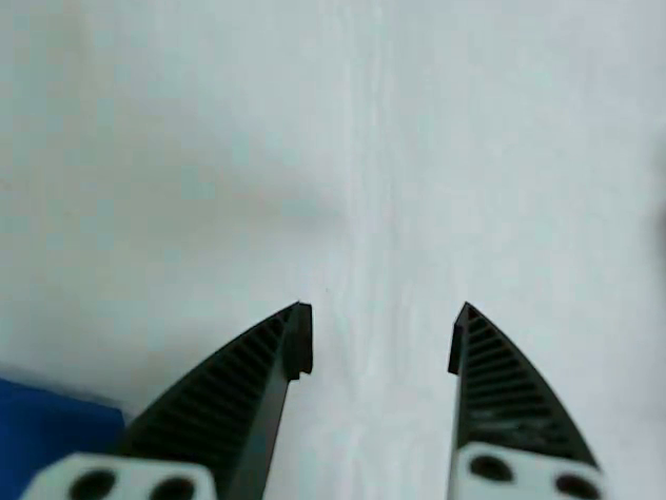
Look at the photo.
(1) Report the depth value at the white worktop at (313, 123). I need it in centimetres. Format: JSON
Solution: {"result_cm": 17.1}
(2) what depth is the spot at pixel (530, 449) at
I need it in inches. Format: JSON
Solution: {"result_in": 3.1}
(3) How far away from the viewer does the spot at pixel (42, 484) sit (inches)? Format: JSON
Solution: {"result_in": 2.8}
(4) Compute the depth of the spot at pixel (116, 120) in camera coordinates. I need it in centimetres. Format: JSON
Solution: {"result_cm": 17.8}
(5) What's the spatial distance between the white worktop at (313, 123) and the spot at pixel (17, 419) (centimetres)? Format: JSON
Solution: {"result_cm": 16.3}
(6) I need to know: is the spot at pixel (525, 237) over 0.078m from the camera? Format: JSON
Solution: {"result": true}
